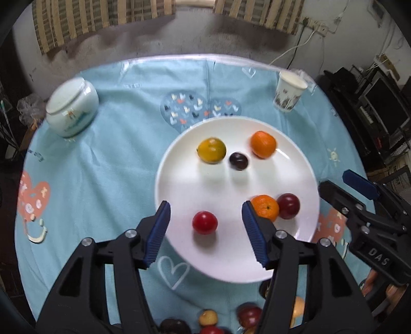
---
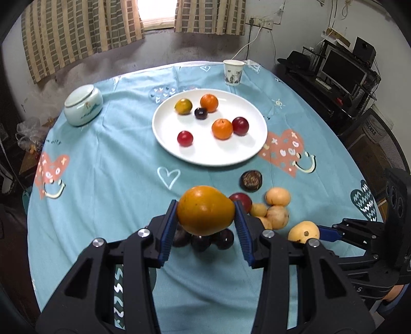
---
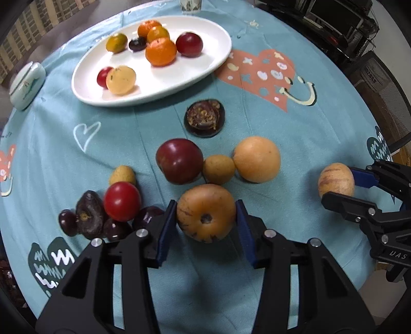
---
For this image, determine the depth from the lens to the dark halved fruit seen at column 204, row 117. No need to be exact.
14 cm or so.

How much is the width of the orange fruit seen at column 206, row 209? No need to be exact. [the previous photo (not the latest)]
roughly 4 cm

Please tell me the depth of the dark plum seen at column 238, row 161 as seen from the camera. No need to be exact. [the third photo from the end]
23 cm or so.

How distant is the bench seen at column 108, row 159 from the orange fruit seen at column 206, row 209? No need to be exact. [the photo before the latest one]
Estimated: 29 cm.

